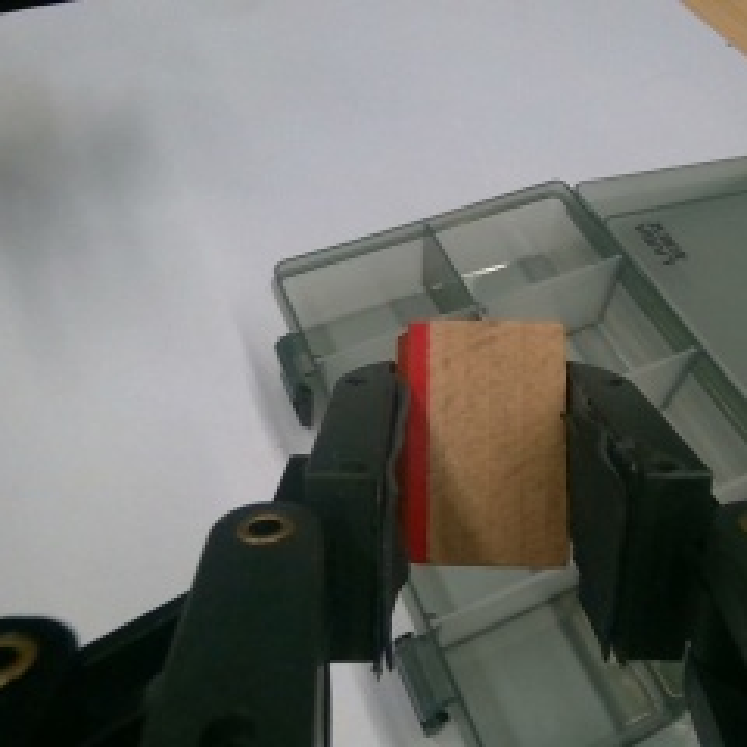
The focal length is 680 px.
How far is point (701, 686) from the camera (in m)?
0.068
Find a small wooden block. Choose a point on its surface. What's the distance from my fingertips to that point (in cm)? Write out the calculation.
Where the fingertips would meet: pixel (475, 412), depth: about 11.2 cm
Small wooden block: pixel (487, 440), depth: about 8.6 cm
Forward = object depth - fingertip depth = 8.6 - 11.2 = -2.6 cm
Right of the fingertips: about -0.1 cm
Down from the fingertips: about 0.2 cm
Straight-line distance = sqrt(forward^2 + right^2 + down^2) = sqrt((-2.6)^2 + (-0.1)^2 + 0.2^2) = 2.6 cm
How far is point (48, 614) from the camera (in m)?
0.228
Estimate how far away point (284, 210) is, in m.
0.334
